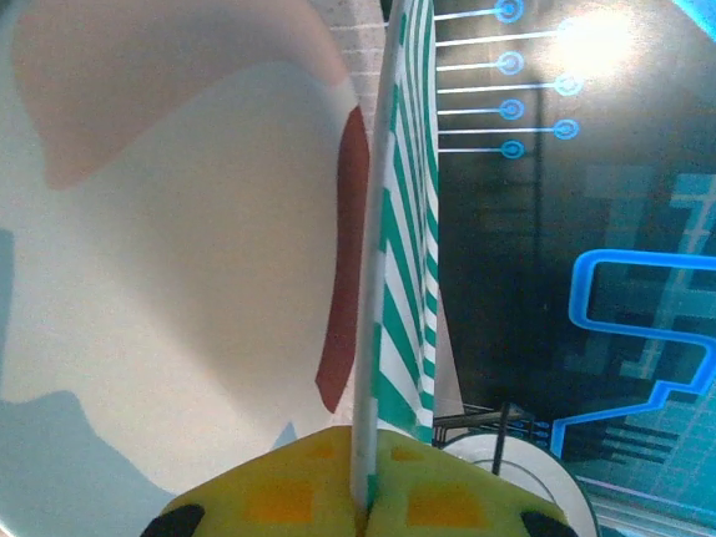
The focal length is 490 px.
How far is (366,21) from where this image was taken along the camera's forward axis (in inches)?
12.62

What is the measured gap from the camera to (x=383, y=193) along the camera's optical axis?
0.282ft

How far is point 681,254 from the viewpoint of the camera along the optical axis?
1.378 ft

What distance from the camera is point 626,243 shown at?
0.430m

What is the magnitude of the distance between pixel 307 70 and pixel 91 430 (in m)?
0.191

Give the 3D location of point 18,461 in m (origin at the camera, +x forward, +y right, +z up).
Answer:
(0.130, -0.094, -0.053)

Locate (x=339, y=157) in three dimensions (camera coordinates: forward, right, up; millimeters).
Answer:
(287, -11, 65)

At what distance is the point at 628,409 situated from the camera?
0.636 m

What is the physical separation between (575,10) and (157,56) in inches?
10.31

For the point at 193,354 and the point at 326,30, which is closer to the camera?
the point at 193,354

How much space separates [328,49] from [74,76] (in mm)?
149

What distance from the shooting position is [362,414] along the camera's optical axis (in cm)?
7.2

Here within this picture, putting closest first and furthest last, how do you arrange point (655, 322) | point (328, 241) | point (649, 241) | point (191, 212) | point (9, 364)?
1. point (9, 364)
2. point (191, 212)
3. point (328, 241)
4. point (649, 241)
5. point (655, 322)

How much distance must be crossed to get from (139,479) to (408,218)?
0.469 ft

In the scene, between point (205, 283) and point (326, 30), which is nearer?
point (205, 283)

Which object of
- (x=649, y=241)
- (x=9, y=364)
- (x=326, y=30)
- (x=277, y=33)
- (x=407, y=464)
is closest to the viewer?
(x=407, y=464)

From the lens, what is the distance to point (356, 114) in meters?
0.291

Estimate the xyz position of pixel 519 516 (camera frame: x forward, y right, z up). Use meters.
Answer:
(0.061, 0.020, -0.031)

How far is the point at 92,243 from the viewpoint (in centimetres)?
15.1

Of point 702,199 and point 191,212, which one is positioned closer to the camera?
point 191,212

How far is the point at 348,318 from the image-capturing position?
0.316m

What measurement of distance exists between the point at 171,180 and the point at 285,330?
0.356 feet

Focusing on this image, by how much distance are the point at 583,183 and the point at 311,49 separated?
26.0cm
